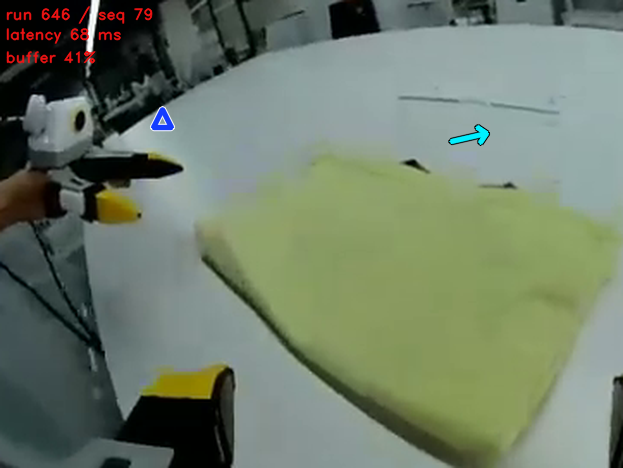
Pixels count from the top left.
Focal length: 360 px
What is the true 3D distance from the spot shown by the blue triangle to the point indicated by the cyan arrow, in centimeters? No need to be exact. roughly 136 cm
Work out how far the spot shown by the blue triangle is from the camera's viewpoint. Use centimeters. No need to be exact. Approximately 138 cm.
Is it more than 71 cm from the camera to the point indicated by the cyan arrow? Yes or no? No.
